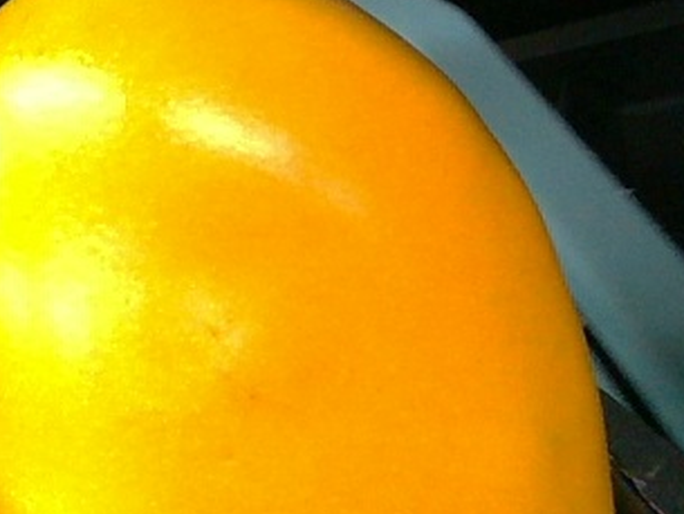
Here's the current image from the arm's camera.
Comparing how far pixel 411,7 and pixel 19,79 are from the camera, the farther is pixel 411,7.
From the look of it, the large yellow-orange mango seen at 245,304 is 6.6 cm from the camera.
Of pixel 333,405 and pixel 671,387, the one in front from the camera's view is pixel 333,405.
The range from the camera to pixel 494,474 is 7.0 cm.
The z-distance from the camera to pixel 68,263 is 6.7 cm.
